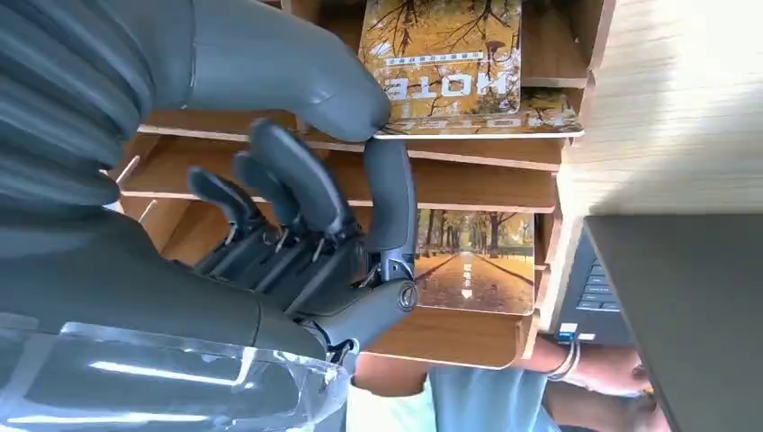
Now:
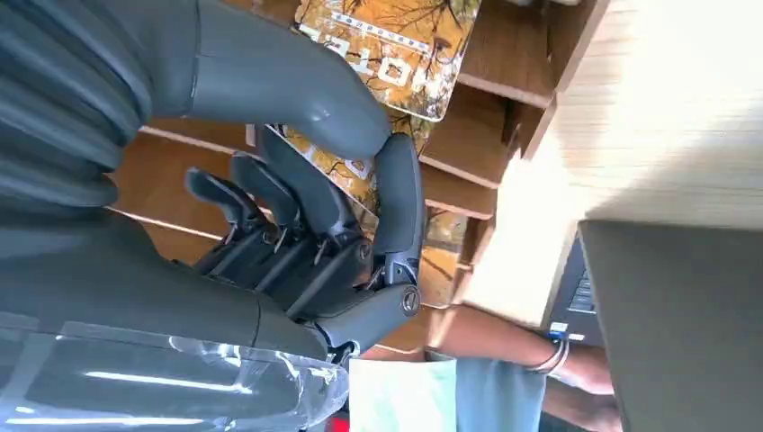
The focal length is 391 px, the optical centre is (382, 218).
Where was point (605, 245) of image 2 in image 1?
[614, 238]
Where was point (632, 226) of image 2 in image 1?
[637, 218]
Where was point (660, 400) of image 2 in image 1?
[698, 383]
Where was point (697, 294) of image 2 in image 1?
[713, 278]
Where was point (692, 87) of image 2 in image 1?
[688, 76]
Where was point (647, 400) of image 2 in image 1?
[685, 383]
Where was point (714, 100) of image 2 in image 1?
[710, 87]
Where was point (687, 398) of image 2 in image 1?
[725, 378]
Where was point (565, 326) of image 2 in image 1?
[575, 326]
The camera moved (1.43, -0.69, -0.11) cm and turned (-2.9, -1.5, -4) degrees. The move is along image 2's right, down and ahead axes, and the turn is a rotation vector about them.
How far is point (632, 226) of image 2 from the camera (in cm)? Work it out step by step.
Same point in image 1: (637, 218)
Lens distortion: small
With the camera's turn undone = (637, 218) rotated by (2.9, 1.5, 4) degrees = (652, 217)
Disparity in x = 652 - 632 = 20 px
Pixels from centre = 652 - 382 = 270 px
Depth = (focal length · move right - pixels from centre · move ahead) / disparity = (391 · 1.43 - 270 · (-0.11)) / 20 = (559.13 - (-29.7)) / 20 = 588.83 / 20 = 29.4 cm
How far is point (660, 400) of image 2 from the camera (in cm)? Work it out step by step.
Same point in image 1: (698, 383)
Lens distortion: small
With the camera's turn undone = (698, 383) rotated by (2.9, 1.5, 4) degrees = (697, 385)
Disparity in x = 697 - 660 = 37 px
Pixels from centre = 697 - 382 = 315 px
Depth = (focal length · move right - pixels from centre · move ahead) / disparity = (391 · 1.43 - 315 · (-0.11)) / 37 = (559.13 - (-34.65)) / 37 = 593.78 / 37 = 16.0 cm
